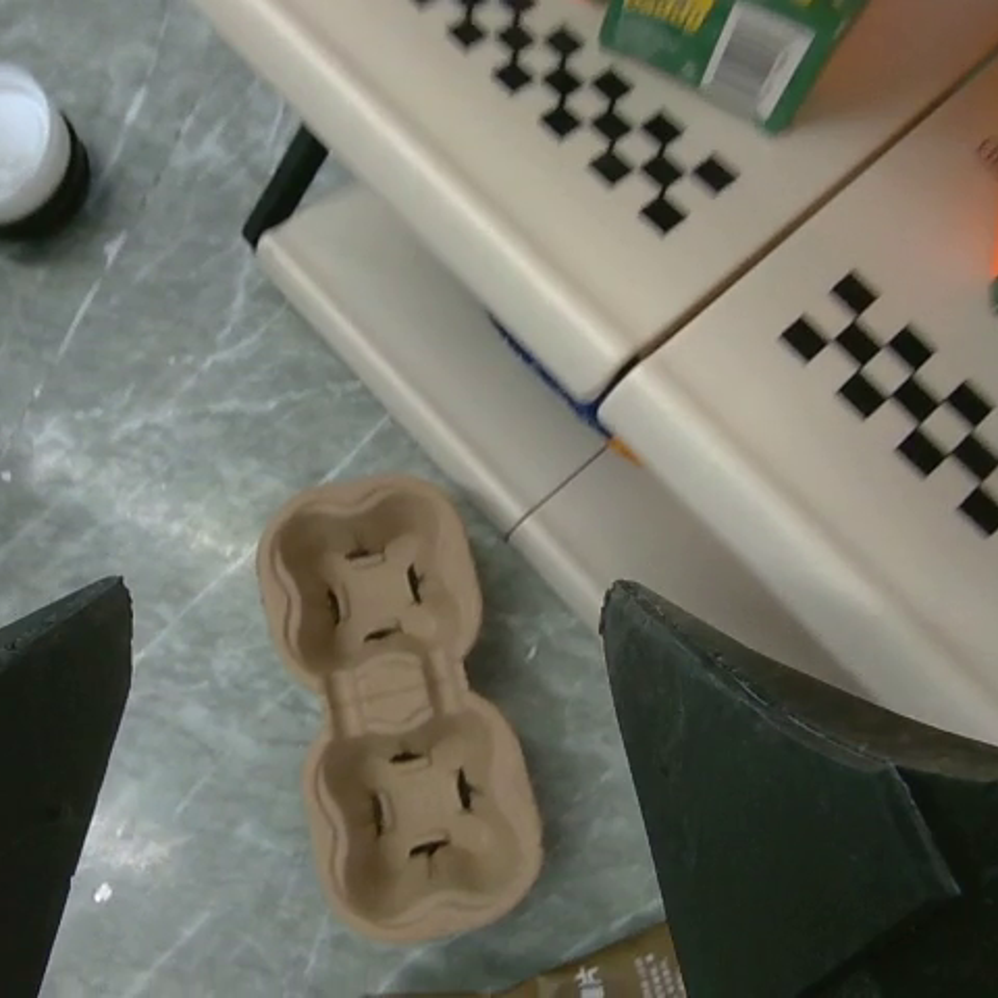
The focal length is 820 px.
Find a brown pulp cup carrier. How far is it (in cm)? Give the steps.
Pixel: (416, 784)
Edge pixels: (354, 482), (447, 934)
Size in pixels = √((447 − 354)² + (934 − 482)²) = 461 px
Physical size ≈ 21.3 cm
Distance from the camera = focal length × physical size ÷ size in pixels = 820 × 21.3 ÷ 461 = 37.9 cm
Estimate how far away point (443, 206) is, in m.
0.269
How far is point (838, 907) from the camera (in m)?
0.070
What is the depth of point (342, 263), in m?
0.486
